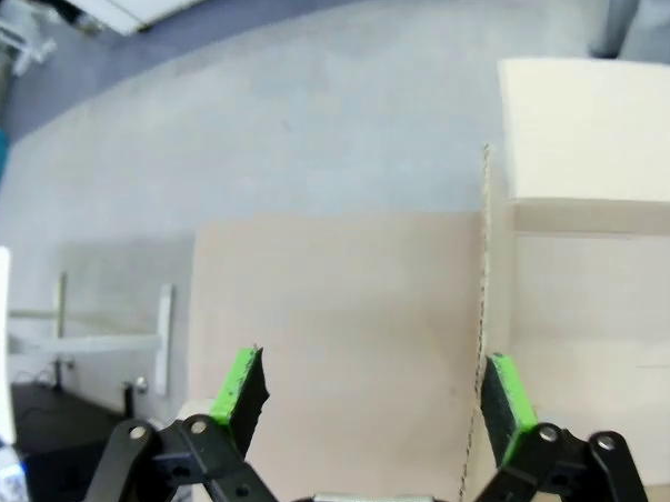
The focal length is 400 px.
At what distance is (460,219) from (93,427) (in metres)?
1.59

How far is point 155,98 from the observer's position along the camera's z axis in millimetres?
1836

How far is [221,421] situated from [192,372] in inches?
15.99

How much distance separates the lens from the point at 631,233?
0.982 feet

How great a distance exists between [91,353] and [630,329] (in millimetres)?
2160

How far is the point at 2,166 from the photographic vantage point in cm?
239.3

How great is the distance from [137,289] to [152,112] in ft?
2.90

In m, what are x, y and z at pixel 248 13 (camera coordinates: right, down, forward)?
(-0.422, -1.148, 1.690)

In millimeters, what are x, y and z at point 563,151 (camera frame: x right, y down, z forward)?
(157, -69, 241)

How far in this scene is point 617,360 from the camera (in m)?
0.29

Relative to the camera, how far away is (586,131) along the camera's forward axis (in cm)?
23.6

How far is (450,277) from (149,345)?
1.50 meters

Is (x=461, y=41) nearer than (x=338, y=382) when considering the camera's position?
No

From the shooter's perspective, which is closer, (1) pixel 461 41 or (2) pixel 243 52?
(1) pixel 461 41

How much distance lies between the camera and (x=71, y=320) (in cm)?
188.4

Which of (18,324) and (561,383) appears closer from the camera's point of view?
(561,383)

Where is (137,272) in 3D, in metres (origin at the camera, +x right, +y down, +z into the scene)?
(-0.911, 0.095, 1.706)

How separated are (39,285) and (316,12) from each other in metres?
2.22

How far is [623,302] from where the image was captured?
29.6 cm

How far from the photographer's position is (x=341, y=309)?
0.40 m

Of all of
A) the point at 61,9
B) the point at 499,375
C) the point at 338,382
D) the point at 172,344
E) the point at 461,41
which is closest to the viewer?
the point at 499,375

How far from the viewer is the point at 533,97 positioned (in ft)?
0.84

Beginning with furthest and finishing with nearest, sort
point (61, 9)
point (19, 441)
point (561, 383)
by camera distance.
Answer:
point (61, 9) > point (19, 441) > point (561, 383)
